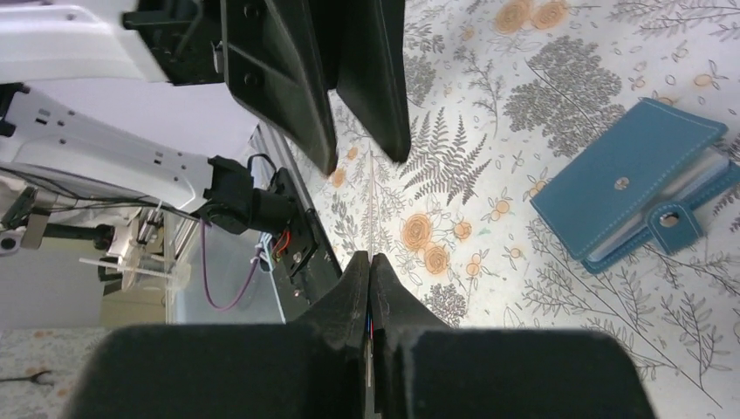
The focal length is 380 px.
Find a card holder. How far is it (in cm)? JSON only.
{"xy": [620, 201], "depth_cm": 22.5}
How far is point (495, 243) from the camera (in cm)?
32.6
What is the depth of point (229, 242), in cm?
75.8
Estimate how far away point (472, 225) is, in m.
0.348
